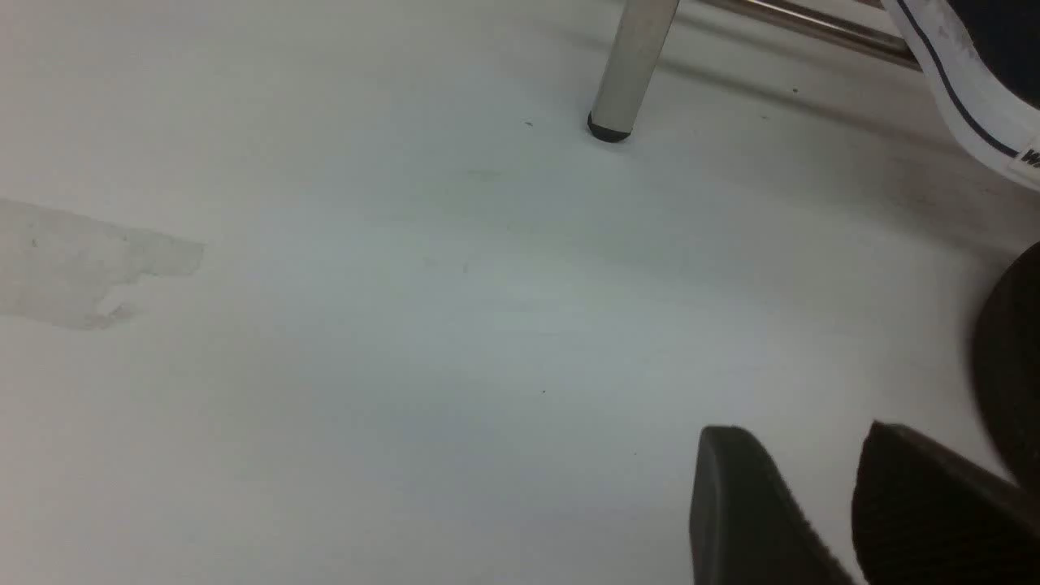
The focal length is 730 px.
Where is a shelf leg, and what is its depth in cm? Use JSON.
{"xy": [626, 72], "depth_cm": 32.2}
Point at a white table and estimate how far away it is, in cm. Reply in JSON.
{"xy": [365, 324], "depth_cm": 24.2}
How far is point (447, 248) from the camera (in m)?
0.27
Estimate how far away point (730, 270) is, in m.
0.30
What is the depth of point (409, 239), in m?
0.27
